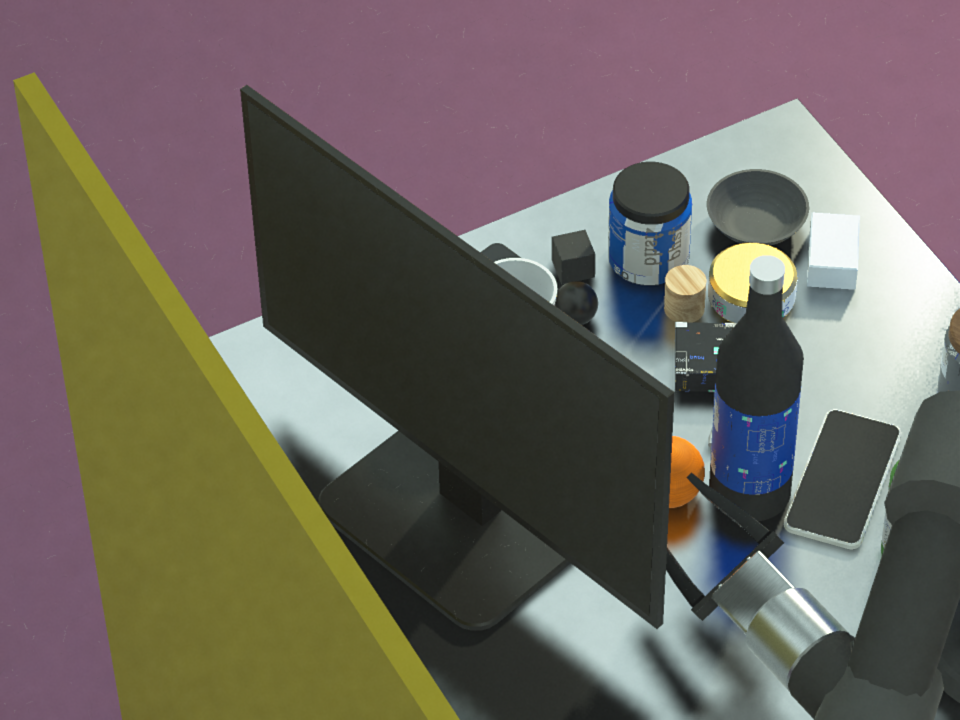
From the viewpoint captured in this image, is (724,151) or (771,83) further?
(771,83)

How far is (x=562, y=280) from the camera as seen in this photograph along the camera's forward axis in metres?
3.135

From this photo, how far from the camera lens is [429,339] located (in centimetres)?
278.1

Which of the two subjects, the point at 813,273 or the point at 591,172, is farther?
the point at 591,172

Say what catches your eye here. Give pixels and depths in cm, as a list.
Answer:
- block (833, 251): 312.2 cm
- phone (842, 479): 296.5 cm

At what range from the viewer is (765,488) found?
291.0 centimetres

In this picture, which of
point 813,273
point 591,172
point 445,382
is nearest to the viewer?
point 445,382

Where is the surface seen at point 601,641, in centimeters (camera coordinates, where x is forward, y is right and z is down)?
(285.8, 10.8, 25.0)

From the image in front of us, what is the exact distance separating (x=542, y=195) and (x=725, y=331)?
116.4cm

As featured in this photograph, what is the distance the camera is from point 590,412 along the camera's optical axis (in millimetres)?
2646

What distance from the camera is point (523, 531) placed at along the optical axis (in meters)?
2.928

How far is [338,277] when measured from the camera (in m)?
2.841

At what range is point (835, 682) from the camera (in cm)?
266.0

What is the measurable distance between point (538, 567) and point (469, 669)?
0.122m

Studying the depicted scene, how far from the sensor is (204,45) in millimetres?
4395

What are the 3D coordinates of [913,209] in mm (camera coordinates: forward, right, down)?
(4174, 562, -195)

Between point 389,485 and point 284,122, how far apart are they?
39.2 cm

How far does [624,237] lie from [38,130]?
62.6 centimetres
